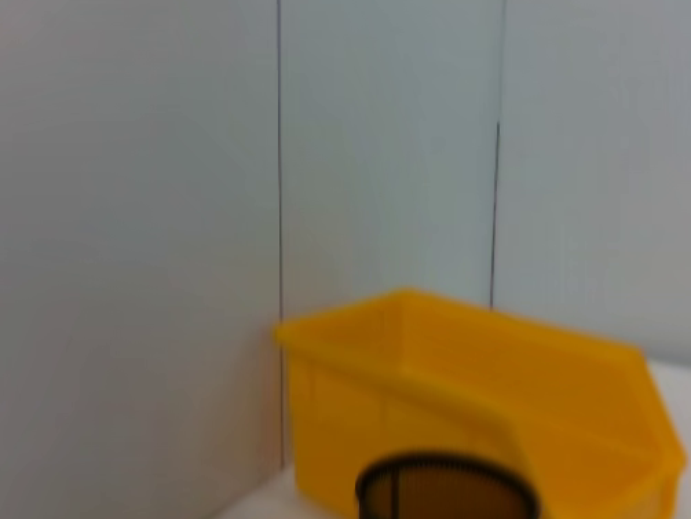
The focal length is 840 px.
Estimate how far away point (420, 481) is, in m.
0.429
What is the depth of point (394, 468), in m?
0.424
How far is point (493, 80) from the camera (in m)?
0.894
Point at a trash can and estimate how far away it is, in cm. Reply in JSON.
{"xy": [476, 401], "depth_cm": 45.6}
